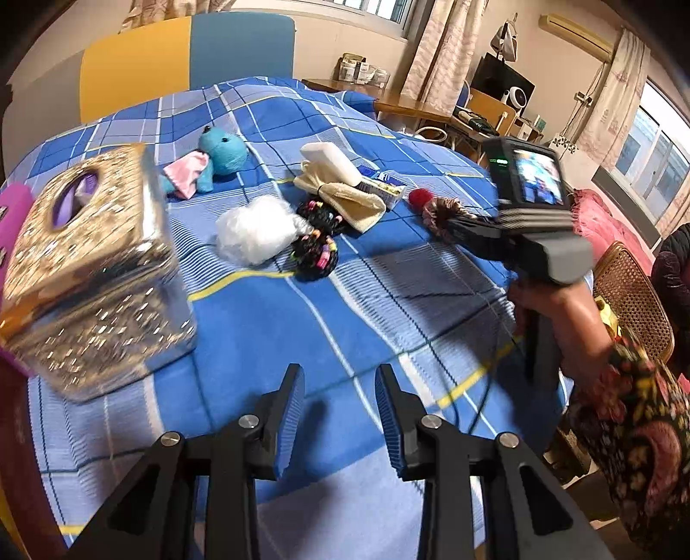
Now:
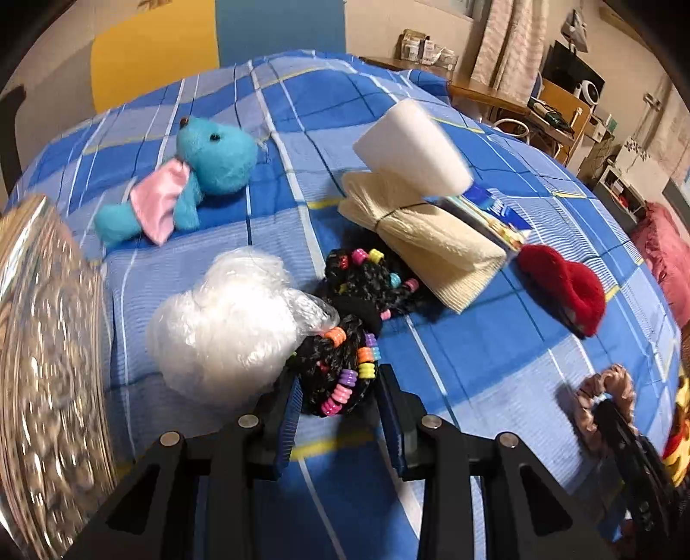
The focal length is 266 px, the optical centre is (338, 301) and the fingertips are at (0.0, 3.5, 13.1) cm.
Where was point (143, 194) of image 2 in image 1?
[176, 170]
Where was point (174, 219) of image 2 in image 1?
[196, 186]
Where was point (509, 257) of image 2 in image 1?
[395, 200]
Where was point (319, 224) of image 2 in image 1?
[284, 190]
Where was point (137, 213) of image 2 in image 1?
[172, 180]
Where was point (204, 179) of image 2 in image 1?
[217, 163]
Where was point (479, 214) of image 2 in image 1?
[373, 182]
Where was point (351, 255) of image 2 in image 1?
[309, 203]
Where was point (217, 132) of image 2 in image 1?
[226, 136]
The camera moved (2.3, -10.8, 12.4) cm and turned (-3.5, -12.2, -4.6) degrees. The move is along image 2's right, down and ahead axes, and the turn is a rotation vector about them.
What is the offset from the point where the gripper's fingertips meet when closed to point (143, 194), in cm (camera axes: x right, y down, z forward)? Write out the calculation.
Match in image 1: (176, 170)
Lens distortion: noticeable, but triangulation still works here
With the camera's turn undone = (176, 170) rotated by (3.5, 12.2, 4.6) degrees = (252, 153)
Disparity in x = 252 - 143 = 109 px
Pixels from centre = 252 - 338 = -86 px
Depth = (focal length * move right - pixels from centre * move ahead) / disparity = (266 * 2.3 - (-86) * 12.4) / 109 = (611.8 - (-1066.4)) / 109 = 1678.2 / 109 = 15.4 cm
Right of the camera: about -15.3 cm
Down from the camera: about -8.3 cm
From the fingertips = (right, down, depth) - fingertips = (-15.3, -8.3, 15.4) - (0.0, 3.5, 13.1) = (-15.3, -11.8, 2.3) cm
Would closing now pinch that exact spot? no
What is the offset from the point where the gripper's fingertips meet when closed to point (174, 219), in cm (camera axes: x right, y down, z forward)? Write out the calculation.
Match in image 1: (196, 186)
Lens distortion: noticeable, but triangulation still works here
With the camera's turn undone = (196, 186) rotated by (3.5, 12.2, 4.6) degrees = (269, 168)
Disparity in x = 269 - 174 = 95 px
Pixels from centre = 269 - 338 = -69 px
Depth = (focal length * move right - pixels from centre * move ahead) / disparity = (266 * 2.3 - (-69) * 12.4) / 95 = (611.8 - (-855.6)) / 95 = 1467.4 / 95 = 15.4 cm
Right of the camera: about -11.5 cm
Down from the camera: about -5.8 cm
From the fingertips = (right, down, depth) - fingertips = (-11.5, -5.8, 15.4) - (0.0, 3.5, 13.1) = (-11.5, -9.3, 2.3) cm
Would closing now pinch that exact spot? no
